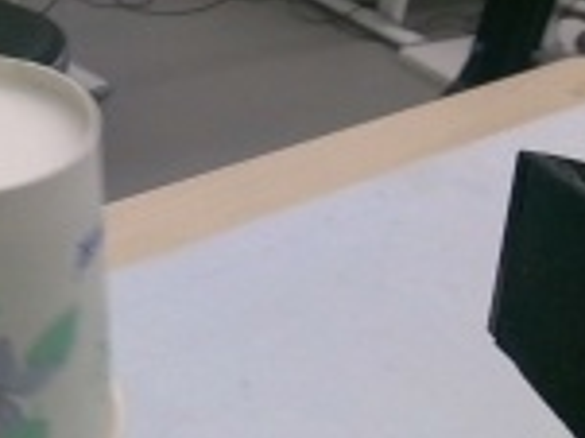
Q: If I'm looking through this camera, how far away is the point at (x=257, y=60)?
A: 2.21 m.
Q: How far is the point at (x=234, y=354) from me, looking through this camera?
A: 0.38 m.
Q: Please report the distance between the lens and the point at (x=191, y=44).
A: 2.22 m.
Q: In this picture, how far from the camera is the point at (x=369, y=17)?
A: 2.44 m.
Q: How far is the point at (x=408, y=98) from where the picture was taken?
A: 2.14 m.
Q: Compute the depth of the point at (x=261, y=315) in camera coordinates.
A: 0.40 m.
